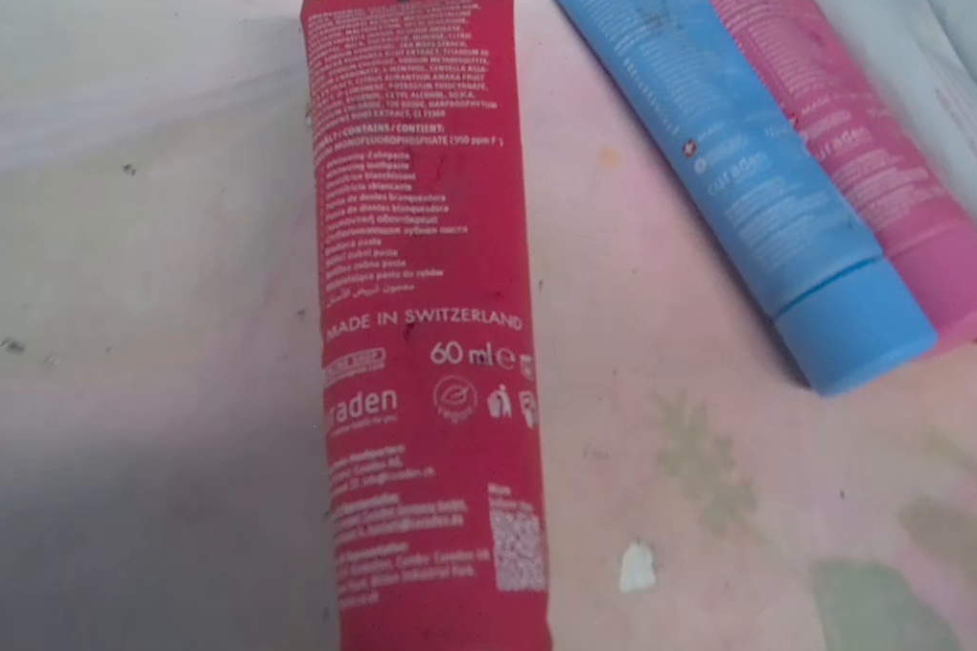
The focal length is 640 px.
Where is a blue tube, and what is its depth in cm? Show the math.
Location: (809, 260)
Opposite edges: (685, 187), (787, 119)
Apparent span = √((787 − 685)² + (187 − 119)²) = 123 px
Physical span ≈ 3.1 cm
Distance from the camera = focal length × physical span ÷ apparent span = 640 × 3.1 ÷ 123 = 16.1 cm
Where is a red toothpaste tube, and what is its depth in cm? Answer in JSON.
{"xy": [412, 64], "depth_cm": 11.6}
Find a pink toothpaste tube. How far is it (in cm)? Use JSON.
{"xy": [834, 108], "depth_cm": 17.7}
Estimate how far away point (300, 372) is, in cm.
14.9
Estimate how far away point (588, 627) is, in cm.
14.2
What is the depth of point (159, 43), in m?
0.171
